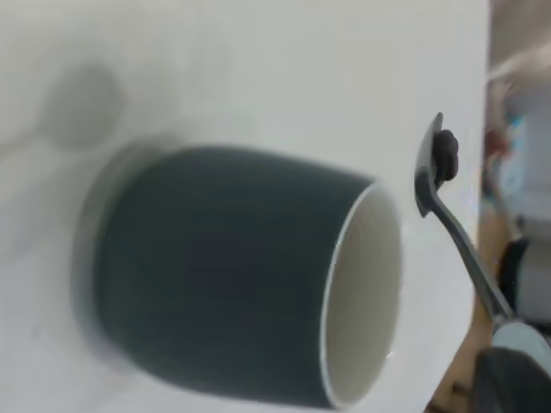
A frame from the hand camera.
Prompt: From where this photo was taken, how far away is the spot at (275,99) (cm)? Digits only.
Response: 37.9

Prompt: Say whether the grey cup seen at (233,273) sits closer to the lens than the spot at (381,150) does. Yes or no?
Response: yes

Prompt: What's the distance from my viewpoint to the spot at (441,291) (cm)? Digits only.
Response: 71.7

